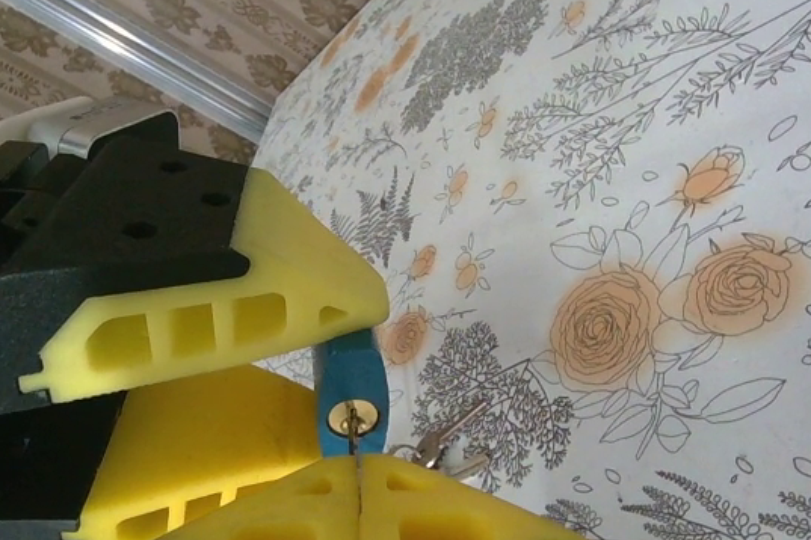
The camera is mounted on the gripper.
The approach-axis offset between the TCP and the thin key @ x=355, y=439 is 2.6 cm.
